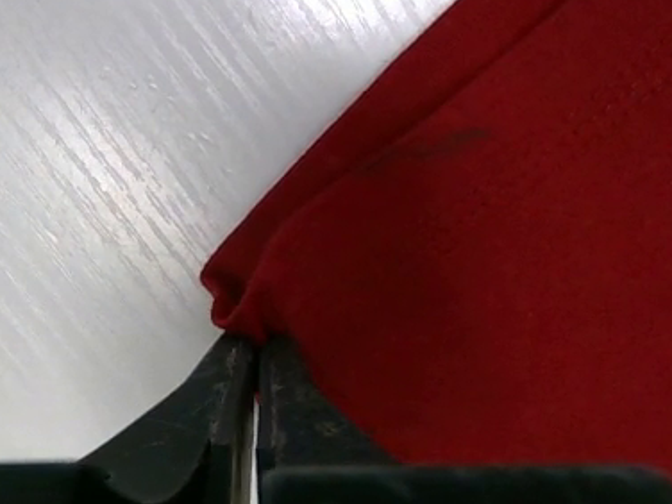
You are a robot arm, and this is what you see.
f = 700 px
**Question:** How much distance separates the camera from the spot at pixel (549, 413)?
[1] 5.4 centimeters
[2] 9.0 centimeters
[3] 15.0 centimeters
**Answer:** [3] 15.0 centimeters

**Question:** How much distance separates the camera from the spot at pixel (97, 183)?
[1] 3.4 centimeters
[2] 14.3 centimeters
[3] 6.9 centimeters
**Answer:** [2] 14.3 centimeters

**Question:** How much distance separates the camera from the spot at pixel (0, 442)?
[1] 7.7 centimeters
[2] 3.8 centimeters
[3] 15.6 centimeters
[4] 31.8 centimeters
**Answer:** [3] 15.6 centimeters

